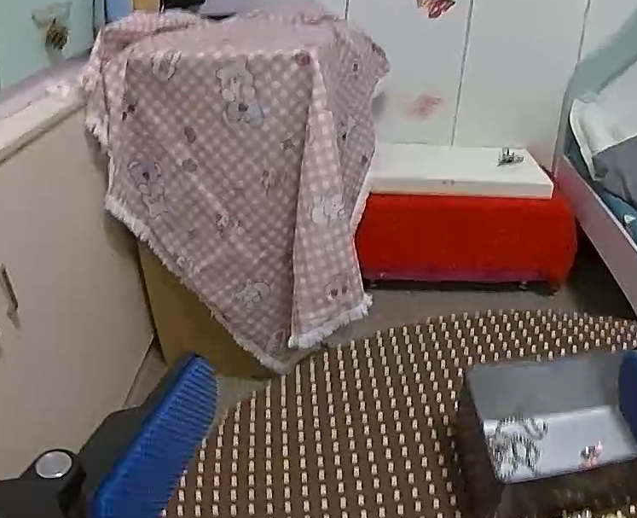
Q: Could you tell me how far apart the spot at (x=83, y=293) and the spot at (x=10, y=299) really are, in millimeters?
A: 241 millimeters
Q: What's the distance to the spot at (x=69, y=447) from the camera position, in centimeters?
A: 89.6 centimeters
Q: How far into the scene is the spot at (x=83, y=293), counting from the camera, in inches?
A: 38.1 inches
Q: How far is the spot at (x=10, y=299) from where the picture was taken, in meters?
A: 0.729 meters
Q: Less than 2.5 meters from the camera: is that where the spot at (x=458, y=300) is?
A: Yep
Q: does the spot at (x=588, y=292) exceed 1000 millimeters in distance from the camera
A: Yep
